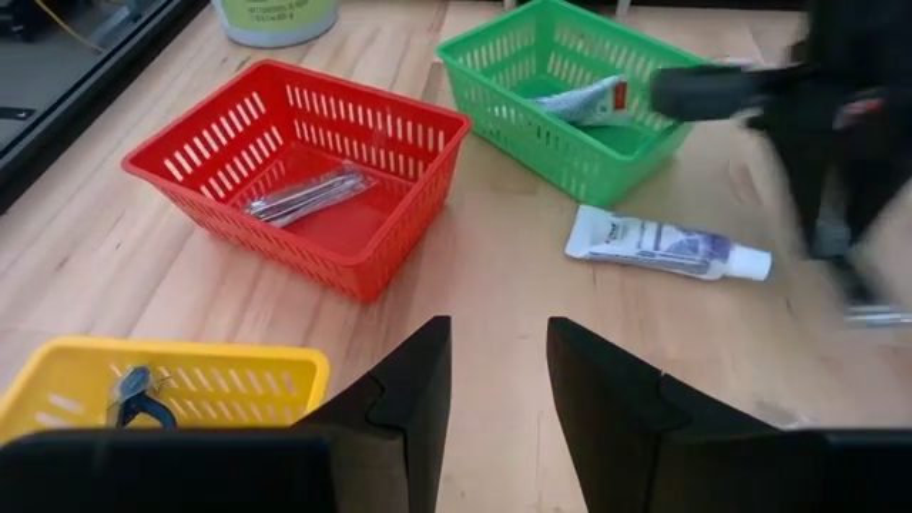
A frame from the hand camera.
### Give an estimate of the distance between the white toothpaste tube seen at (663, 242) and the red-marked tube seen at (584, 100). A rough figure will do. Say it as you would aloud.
twelve centimetres

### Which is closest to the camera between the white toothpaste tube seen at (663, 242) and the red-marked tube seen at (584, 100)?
the white toothpaste tube

